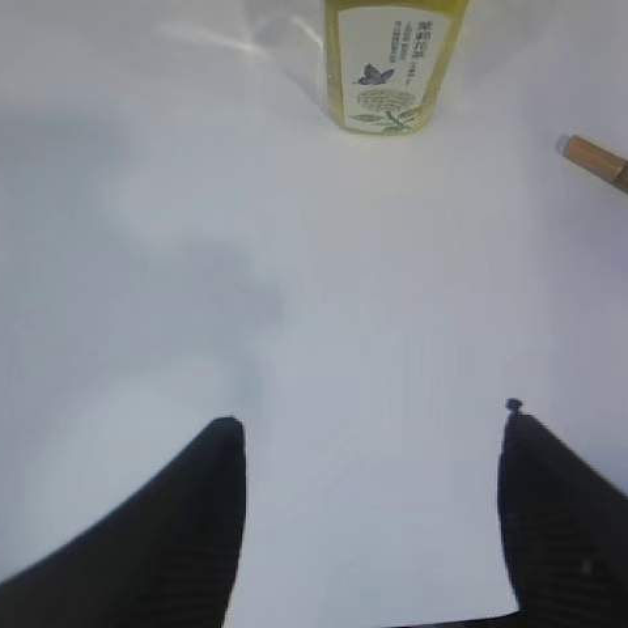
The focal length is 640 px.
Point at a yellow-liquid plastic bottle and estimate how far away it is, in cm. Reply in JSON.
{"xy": [390, 46], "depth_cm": 27.0}
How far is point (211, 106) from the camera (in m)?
0.369
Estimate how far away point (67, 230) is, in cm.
35.6
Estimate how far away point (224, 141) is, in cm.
36.6
